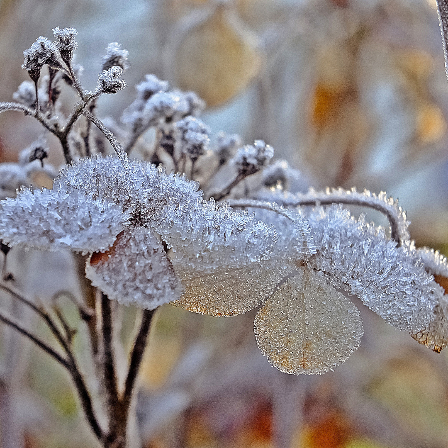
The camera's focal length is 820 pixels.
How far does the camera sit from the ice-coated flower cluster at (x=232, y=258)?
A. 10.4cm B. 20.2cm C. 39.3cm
A. 10.4cm
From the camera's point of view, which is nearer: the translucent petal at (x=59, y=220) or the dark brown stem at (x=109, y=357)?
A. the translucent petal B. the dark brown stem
A. the translucent petal
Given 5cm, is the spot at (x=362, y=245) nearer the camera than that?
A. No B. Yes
A. No
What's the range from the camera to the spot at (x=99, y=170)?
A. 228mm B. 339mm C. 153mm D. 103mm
D. 103mm
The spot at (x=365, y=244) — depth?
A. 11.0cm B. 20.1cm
A. 11.0cm
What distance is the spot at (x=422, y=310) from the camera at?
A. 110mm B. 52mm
A. 110mm
